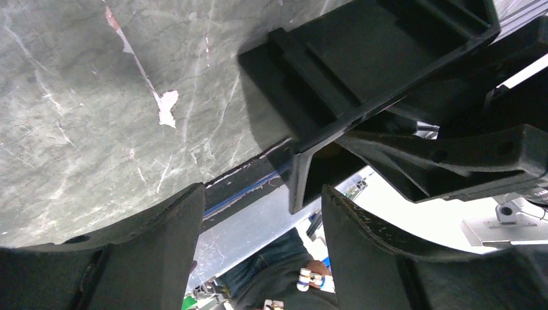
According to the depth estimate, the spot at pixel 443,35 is 6.4 inches from the camera.
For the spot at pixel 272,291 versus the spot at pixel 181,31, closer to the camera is the spot at pixel 181,31.
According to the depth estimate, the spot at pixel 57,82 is 4.8 inches from the camera.
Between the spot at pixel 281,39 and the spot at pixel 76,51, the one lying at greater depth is the spot at pixel 281,39.
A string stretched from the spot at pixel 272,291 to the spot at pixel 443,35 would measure 40.0 inches.
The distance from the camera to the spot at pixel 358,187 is 33.9 inches.
